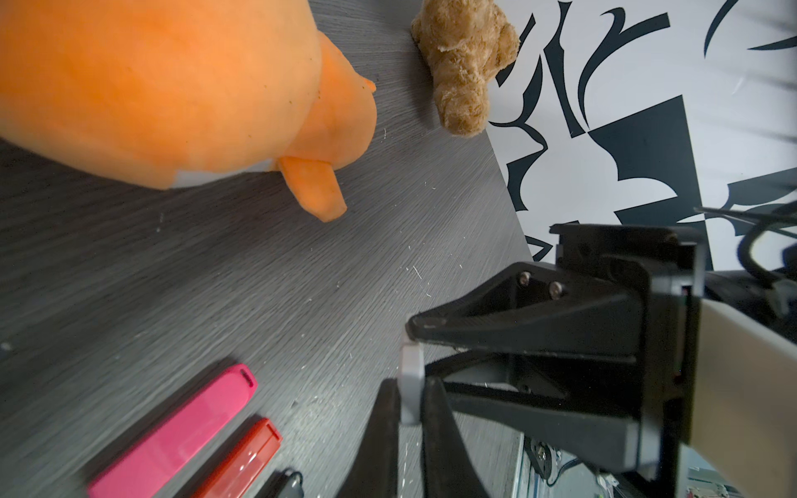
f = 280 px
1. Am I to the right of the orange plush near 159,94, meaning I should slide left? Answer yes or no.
Yes
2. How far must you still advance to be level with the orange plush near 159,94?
Something like 0.020 m.
